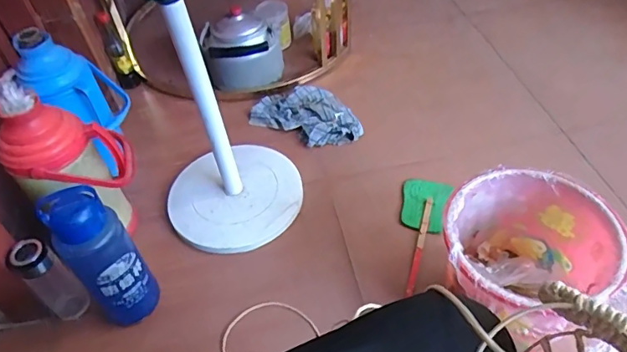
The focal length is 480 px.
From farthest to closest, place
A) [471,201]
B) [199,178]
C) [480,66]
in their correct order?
[480,66], [199,178], [471,201]

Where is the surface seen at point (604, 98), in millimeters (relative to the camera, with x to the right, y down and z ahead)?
(749, -200, 1245)

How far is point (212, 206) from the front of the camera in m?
1.061

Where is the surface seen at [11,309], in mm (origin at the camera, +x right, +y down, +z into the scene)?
(-563, 249, 904)

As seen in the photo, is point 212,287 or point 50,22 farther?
point 50,22

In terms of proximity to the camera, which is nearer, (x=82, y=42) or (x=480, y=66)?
(x=82, y=42)

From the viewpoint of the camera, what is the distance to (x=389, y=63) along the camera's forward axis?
1.437 meters

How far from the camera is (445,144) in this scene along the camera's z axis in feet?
3.783

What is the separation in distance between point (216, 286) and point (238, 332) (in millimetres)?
108

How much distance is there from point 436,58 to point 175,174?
834mm

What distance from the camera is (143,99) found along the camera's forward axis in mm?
1351

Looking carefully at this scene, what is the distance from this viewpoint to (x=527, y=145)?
3.721 feet

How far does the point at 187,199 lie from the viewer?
1.058 metres

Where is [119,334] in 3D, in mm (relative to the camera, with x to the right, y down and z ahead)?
(-362, 295, 906)

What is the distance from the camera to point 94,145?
3.009 feet

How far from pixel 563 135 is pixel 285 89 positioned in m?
0.717

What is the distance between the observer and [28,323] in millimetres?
930

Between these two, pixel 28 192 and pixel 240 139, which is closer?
pixel 28 192

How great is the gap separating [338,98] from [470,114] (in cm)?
35.0

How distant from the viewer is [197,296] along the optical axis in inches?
37.63

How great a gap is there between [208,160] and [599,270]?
82.5 centimetres

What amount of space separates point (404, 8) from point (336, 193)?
794mm

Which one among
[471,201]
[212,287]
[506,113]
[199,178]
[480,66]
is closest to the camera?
[471,201]
